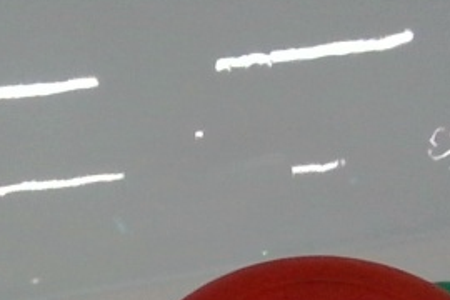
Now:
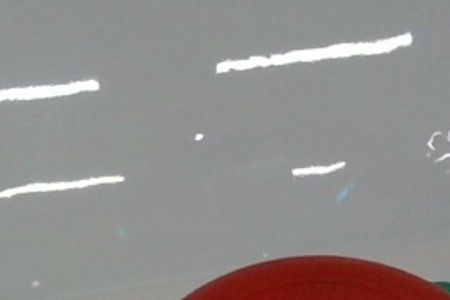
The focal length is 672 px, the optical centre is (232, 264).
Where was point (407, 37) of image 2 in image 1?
[408, 34]
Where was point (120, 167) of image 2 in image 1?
[118, 165]
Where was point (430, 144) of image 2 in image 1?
[433, 140]
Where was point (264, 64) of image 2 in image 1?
[263, 61]
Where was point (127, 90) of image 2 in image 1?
[125, 88]
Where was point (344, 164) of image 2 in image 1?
[344, 161]
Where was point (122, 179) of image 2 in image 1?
[120, 176]
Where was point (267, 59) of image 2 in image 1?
[267, 56]
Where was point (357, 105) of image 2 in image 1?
[358, 102]
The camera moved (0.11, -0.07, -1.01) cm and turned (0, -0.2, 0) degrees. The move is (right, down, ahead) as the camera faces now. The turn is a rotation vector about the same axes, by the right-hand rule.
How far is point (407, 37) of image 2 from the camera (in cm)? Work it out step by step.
Same point in image 1: (408, 34)
Lens distortion: small
Without the rotation = (408, 34) rotated by (0, 0.2, 0) degrees = (411, 34)
Parallax in x = 411 - 407 = 4 px, too small to triangulate
Estimated depth ≈ 57.8 cm
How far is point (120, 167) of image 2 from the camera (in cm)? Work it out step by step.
Same point in image 1: (118, 165)
Lens distortion: small
Without the rotation = (118, 165) rotated by (0, 0.2, 0) degrees = (120, 165)
Parallax in y = 165 - 167 = -2 px, too small to triangulate
Estimated depth ≈ 56.6 cm
